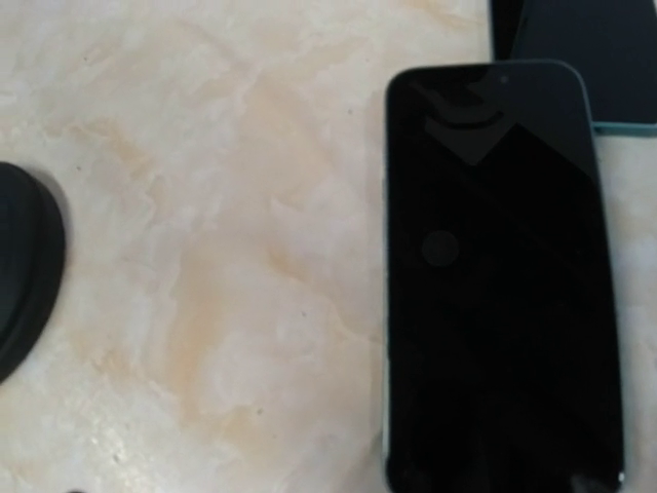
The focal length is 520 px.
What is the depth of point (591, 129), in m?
0.160
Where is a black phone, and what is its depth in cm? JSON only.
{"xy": [503, 392], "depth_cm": 14.3}
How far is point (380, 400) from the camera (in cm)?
15.9
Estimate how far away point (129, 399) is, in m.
0.176
